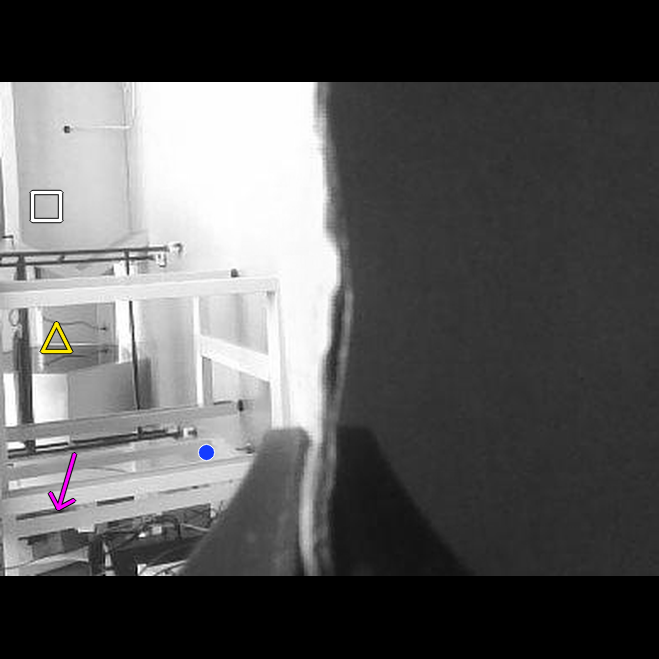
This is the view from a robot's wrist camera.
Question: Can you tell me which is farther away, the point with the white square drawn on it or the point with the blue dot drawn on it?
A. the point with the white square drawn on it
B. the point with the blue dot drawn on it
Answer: A. the point with the white square drawn on it

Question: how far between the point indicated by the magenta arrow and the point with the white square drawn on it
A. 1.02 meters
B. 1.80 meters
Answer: B. 1.80 meters

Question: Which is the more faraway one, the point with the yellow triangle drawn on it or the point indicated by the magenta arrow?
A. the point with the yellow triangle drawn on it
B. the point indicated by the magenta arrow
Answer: A. the point with the yellow triangle drawn on it

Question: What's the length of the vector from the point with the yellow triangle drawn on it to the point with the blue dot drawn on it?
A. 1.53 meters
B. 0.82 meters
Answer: A. 1.53 meters

